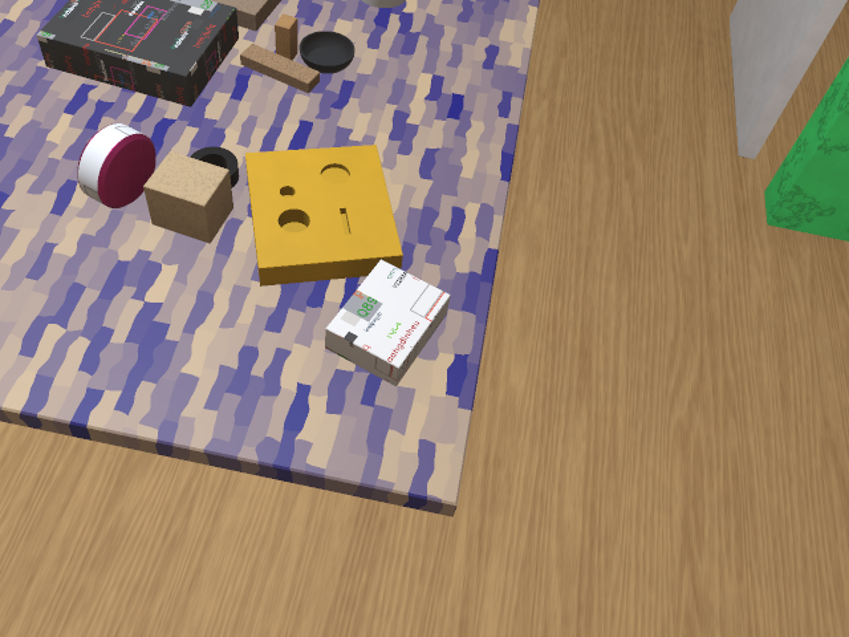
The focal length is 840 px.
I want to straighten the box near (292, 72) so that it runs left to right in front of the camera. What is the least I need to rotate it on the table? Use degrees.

27 degrees

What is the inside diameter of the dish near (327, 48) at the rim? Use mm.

66 mm

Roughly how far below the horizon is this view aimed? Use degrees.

54 degrees

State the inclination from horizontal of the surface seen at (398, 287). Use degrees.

0 degrees

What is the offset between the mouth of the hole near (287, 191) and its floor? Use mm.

14 mm

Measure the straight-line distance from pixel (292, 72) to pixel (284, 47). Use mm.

41 mm

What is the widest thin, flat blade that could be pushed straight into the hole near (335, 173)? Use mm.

33 mm

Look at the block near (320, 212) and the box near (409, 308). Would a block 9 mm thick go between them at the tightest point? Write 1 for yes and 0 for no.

0

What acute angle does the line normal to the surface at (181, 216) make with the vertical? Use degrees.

90 degrees

